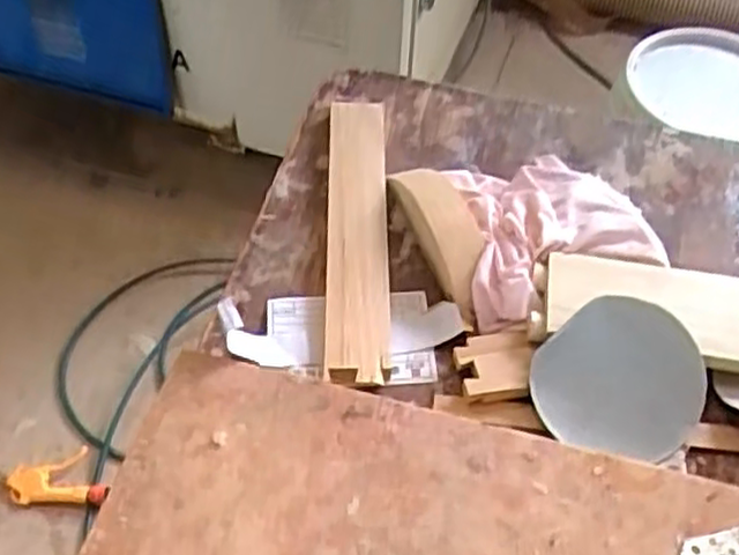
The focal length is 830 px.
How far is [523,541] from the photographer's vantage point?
0.503 m

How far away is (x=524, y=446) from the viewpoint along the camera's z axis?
0.544 meters

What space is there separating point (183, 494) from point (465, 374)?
8.22 inches

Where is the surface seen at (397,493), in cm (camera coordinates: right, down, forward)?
(1.8, 13.4, 51.7)

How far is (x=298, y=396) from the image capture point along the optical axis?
0.565 m

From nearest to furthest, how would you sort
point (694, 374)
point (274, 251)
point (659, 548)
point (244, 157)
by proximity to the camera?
point (659, 548)
point (694, 374)
point (274, 251)
point (244, 157)

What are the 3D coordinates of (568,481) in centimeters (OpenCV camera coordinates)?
(12.6, 12.9, 52.4)

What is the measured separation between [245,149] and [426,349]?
44.61 inches

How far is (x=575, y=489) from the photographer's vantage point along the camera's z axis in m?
0.522

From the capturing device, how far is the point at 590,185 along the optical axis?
680 mm

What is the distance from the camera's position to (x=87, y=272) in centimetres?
164.1

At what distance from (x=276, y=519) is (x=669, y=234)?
40.5 centimetres

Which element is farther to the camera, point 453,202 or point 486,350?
point 453,202

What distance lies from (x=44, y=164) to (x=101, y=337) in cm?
47.4

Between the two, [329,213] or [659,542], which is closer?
[659,542]

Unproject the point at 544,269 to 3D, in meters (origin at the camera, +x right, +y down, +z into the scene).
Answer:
(0.131, -0.006, 0.618)

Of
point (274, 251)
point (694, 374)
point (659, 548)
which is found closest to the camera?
point (659, 548)

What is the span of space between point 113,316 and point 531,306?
3.379ft

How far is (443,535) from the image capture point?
503 mm

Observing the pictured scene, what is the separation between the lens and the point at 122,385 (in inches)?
54.03

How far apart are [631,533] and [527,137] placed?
39.3 cm

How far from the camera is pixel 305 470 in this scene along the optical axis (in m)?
0.527

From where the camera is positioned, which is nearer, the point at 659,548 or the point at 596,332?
the point at 659,548
